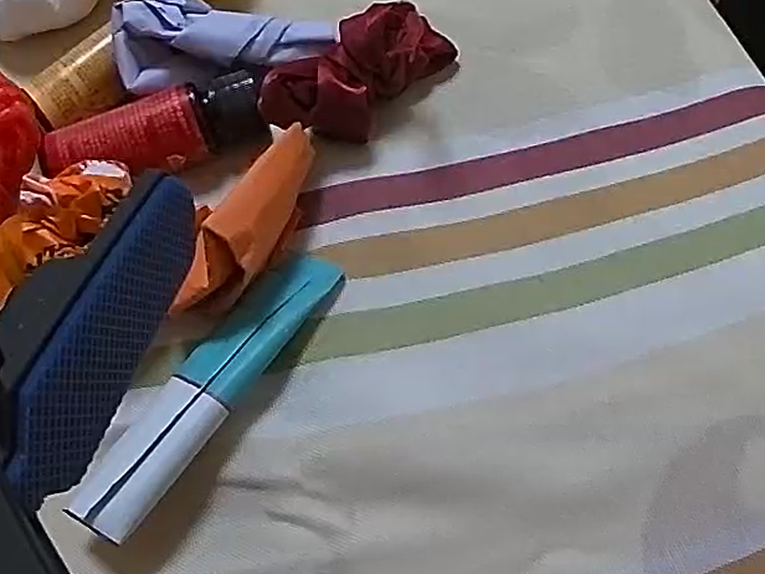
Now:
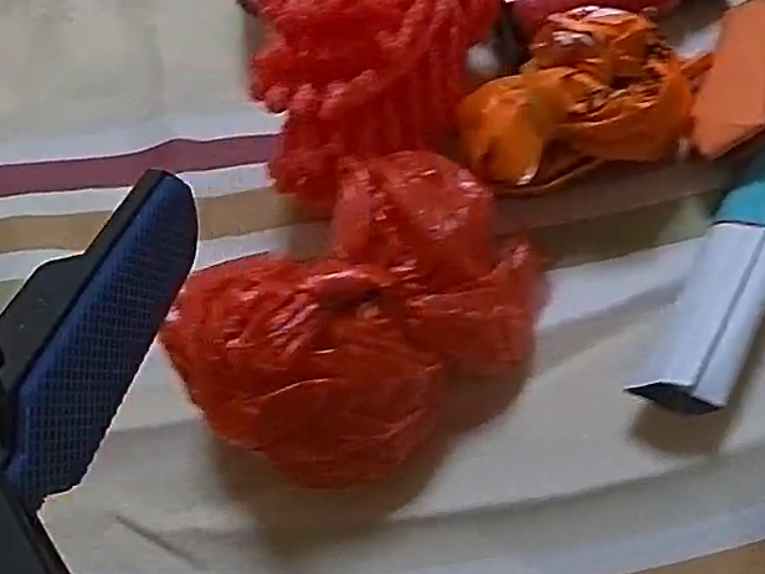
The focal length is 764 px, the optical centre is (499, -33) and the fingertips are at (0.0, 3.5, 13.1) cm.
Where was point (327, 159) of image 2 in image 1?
out of view
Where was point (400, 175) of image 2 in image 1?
out of view
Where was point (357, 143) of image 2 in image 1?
out of view
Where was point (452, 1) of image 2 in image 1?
out of view
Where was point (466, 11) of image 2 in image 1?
out of view
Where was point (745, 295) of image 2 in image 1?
[160, 451]
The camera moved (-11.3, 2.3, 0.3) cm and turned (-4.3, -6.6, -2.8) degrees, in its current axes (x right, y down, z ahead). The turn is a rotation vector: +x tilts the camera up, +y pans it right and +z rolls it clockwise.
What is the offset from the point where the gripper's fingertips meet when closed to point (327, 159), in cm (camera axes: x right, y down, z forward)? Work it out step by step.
Match in image 1: out of view, so can't triangulate
Estimated depth ≈ 15.3 cm
Right of the camera ≈ -3.6 cm
Down from the camera ≈ 4.0 cm
From the fingertips = (right, down, depth) - fingertips = (-3.6, 4.0, 15.3) - (0.0, 3.5, 13.1) = (-3.6, 0.5, 2.2) cm
Would closing now pinch that exact spot? no
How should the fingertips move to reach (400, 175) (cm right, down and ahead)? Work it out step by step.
Match in image 1: out of view, so can't triangulate
Estimated depth ≈ 14.0 cm
Right of the camera = (x - centre x) · depth / focal length = (400 - 499) · 14.0 / 764 = -1.8 cm
Down from the camera = (y - centre y) · depth / focal length = (175 - (-33)) · 14.0 / 764 = 3.8 cm
From the fingertips = (right, down, depth) - fingertips = (-1.8, 3.8, 14.0) - (0.0, 3.5, 13.1) = (-1.8, 0.3, 0.9) cm
Would closing now pinch that exact spot? maybe
